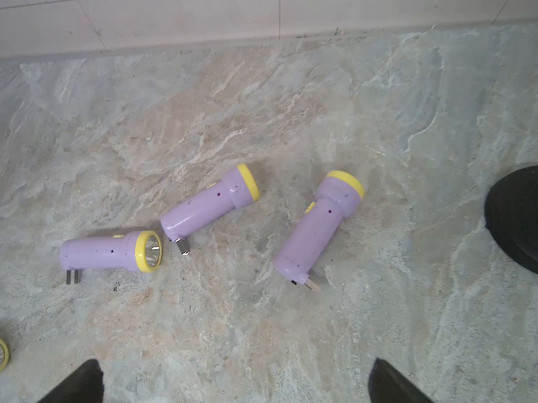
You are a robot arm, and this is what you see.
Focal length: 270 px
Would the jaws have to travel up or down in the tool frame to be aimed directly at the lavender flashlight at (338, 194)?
The gripper should go down.
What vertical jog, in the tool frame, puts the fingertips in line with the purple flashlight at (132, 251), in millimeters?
It's 83 mm down in the gripper's frame.
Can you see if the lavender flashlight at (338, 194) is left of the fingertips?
no
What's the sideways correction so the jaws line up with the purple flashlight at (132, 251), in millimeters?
Probably 115 mm left.
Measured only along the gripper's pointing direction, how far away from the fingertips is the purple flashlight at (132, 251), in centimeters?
19.6 cm forward.
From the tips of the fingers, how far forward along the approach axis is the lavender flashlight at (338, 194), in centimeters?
The lavender flashlight at (338, 194) is 20.9 cm ahead.
